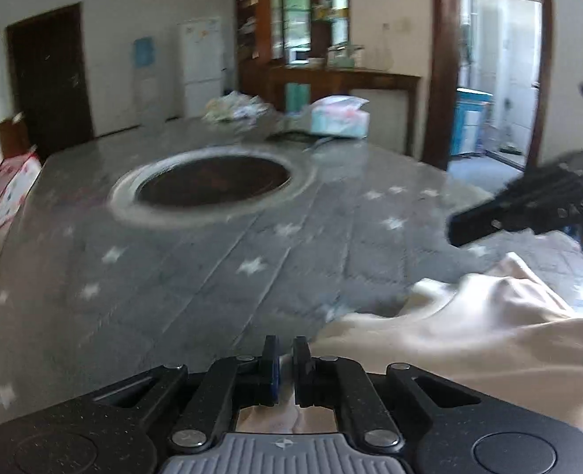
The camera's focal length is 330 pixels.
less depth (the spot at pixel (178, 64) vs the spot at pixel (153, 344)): The spot at pixel (153, 344).
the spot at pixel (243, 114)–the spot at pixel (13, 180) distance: 227.9 cm.
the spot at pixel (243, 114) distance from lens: 90.2 cm.
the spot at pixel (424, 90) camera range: 202.4 cm.
